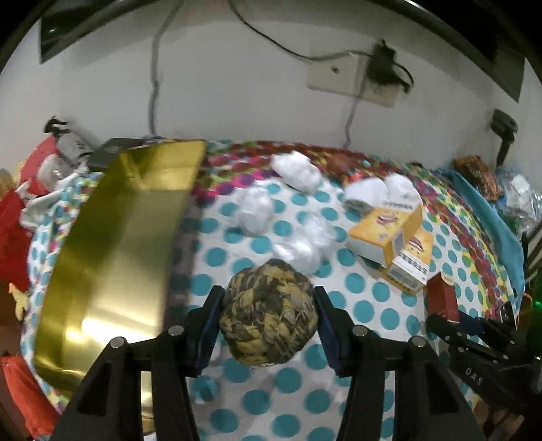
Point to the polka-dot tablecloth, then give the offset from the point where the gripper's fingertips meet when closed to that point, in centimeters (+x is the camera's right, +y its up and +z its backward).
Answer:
(372, 295), offset (11.1, -3.0, -6.3)

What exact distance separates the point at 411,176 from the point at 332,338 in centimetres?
41.3

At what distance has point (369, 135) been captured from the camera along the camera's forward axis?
0.347m

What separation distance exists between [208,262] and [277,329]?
0.476ft

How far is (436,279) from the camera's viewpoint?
6.79 inches

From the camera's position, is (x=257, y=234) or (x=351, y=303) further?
(x=257, y=234)

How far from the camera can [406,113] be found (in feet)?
0.953

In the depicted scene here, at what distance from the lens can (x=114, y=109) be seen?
0.294m

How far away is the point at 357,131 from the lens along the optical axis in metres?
0.344

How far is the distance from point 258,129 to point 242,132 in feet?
0.104

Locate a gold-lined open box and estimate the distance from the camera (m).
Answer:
[112,251], 0.203 m

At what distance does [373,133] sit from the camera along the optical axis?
0.340 meters

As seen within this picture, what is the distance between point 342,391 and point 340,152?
1.250 feet

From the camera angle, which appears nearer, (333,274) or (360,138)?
(333,274)

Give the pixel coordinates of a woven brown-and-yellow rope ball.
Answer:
[268,310]

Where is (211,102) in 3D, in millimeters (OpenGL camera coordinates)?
(-102, 239, -314)

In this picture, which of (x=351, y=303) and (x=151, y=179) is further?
(x=151, y=179)

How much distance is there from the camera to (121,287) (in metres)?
0.179

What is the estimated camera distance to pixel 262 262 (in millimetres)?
214

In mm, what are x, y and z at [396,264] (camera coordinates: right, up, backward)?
(132, -31, -182)
